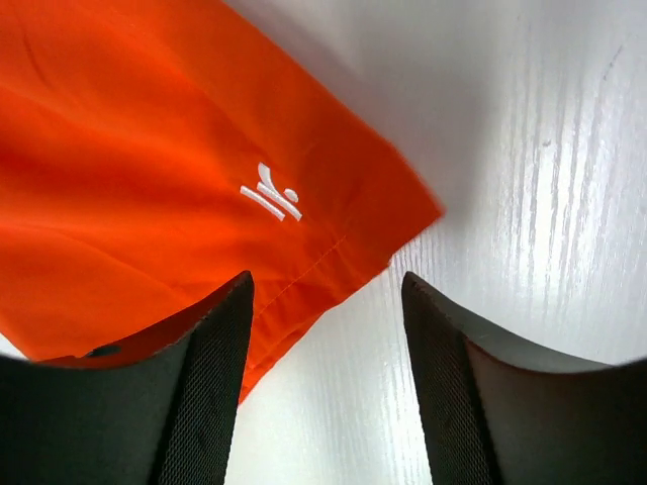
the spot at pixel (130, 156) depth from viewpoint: 0.20 metres
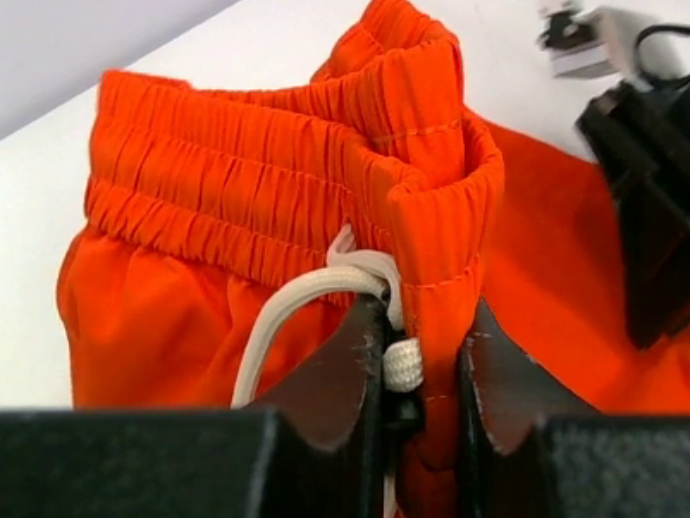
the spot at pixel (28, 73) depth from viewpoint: 0.62 metres
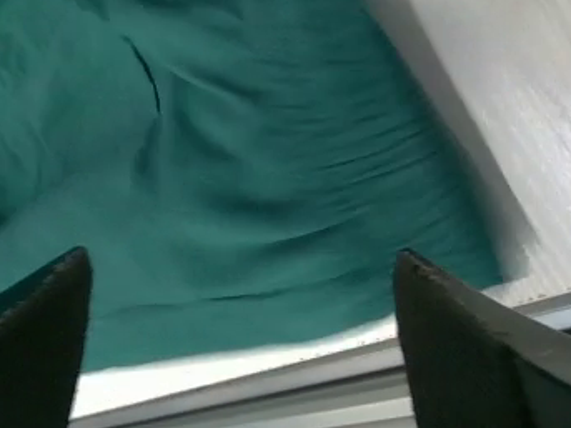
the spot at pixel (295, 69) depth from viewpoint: 0.25 metres
